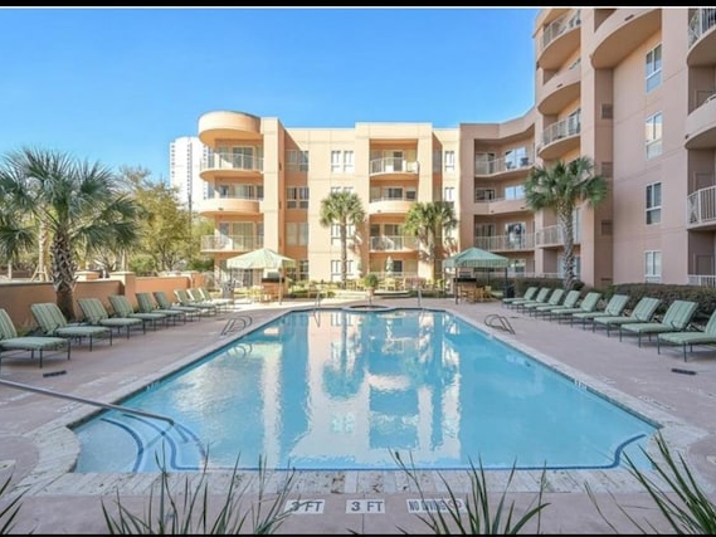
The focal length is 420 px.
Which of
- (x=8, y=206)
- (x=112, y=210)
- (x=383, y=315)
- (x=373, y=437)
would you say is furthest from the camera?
(x=383, y=315)

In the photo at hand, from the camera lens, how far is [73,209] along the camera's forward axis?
11.0 metres

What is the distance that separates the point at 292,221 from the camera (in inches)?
1296

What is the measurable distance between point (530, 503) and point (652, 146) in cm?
1696

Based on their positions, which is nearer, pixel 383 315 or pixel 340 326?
pixel 340 326

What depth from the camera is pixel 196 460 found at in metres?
5.30

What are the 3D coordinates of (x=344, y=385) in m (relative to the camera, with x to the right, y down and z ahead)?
(-0.27, 2.34, 8.36)

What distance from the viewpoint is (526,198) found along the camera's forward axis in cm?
1914

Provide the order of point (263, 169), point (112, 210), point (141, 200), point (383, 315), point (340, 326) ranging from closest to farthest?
1. point (112, 210)
2. point (340, 326)
3. point (383, 315)
4. point (141, 200)
5. point (263, 169)

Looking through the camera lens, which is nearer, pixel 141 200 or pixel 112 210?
pixel 112 210

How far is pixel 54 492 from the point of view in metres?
3.92

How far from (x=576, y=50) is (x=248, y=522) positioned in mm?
25451

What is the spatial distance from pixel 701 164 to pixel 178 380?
16.3 metres

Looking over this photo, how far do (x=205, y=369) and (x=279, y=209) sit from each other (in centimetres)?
2329

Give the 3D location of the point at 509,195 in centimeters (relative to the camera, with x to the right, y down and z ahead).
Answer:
(1155, -557, 3140)

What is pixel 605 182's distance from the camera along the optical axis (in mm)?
16911

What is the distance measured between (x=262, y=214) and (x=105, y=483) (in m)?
28.3

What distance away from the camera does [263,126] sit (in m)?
30.8

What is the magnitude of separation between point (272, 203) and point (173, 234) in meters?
7.41

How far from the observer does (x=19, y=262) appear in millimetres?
10849

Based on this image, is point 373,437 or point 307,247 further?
point 307,247

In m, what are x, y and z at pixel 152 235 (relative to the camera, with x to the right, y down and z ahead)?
(-12.05, -1.93, 25.17)

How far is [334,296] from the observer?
26.7 m
